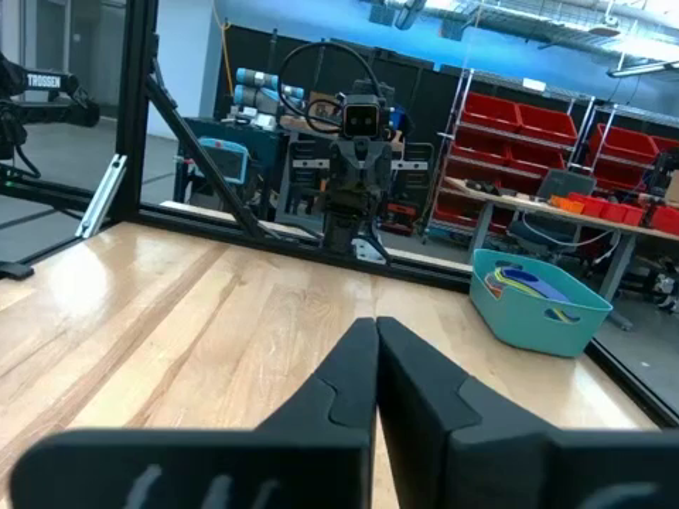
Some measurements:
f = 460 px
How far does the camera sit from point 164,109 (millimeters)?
684 mm
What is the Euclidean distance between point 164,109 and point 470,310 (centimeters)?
54.8 cm
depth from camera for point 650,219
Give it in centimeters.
307.6 cm
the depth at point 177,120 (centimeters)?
69.2 cm
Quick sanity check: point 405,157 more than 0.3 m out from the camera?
yes
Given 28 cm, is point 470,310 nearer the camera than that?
no
